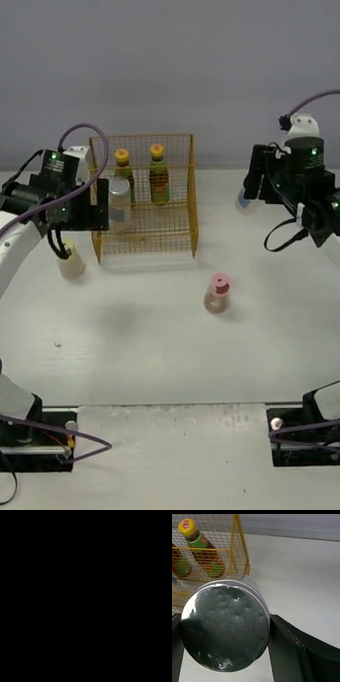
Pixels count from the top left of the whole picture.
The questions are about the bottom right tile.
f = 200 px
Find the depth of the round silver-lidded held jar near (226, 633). 12.1 centimeters, roughly.
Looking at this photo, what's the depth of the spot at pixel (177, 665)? Close to 11.9 centimeters.
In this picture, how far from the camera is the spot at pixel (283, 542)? The camera is 57.4 centimeters from the spot at pixel (283, 542).
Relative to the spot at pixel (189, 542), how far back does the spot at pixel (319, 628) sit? About 12.0 centimeters further away.
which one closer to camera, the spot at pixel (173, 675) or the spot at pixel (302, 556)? The spot at pixel (173, 675) is nearer the lens.
